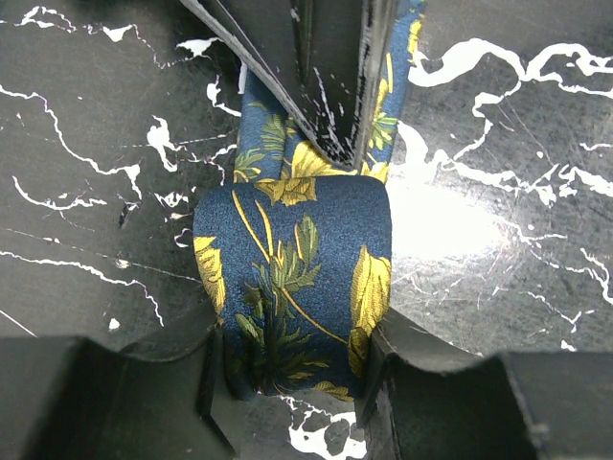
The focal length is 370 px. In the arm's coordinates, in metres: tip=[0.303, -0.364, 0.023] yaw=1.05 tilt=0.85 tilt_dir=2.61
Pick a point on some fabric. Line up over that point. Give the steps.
Fabric: at (292, 244)
Going straight down, the gripper lands at: (303, 281)
Gap right in the picture ~ -0.003 m
Gap up in the picture ~ 0.018 m
Picture right, in the arm's axes = (cos(yaw), sin(yaw)) = (cos(1.05), sin(1.05)) = (0.498, 0.867)
Picture up, in the arm's axes = (-sin(yaw), cos(yaw)) = (-0.867, 0.498)
Move = gap right * picture right + gap up * picture up = -0.003 * (0.498, 0.867) + 0.018 * (-0.867, 0.498) = (-0.017, 0.006) m
New position = tip + move = (0.303, -0.364) + (-0.017, 0.006) = (0.286, -0.358) m
Distance to move = sqrt((-0.017)**2 + 0.006**2) = 0.018 m
Already lined up (within 0.02 m)? 0.018 < 0.02, so yes
